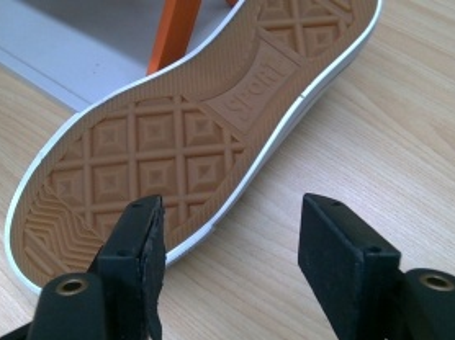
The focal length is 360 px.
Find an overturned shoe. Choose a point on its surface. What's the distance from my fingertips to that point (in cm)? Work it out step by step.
Where the fingertips would meet: pixel (232, 216), depth ≈ 11.2 cm
Overturned shoe: pixel (185, 139), depth ≈ 18.1 cm
Forward = object depth - fingertip depth = 18.1 - 11.2 = 6.9 cm
Right of the fingertips ≈ -1.8 cm
Down from the fingertips ≈ -3.5 cm
Straight-line distance = sqrt(forward^2 + right^2 + down^2) = sqrt(6.9^2 + (-1.8)^2 + (-3.5)^2) = 7.9 cm
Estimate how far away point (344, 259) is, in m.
0.076
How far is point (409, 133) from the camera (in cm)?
24.1
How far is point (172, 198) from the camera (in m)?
0.176
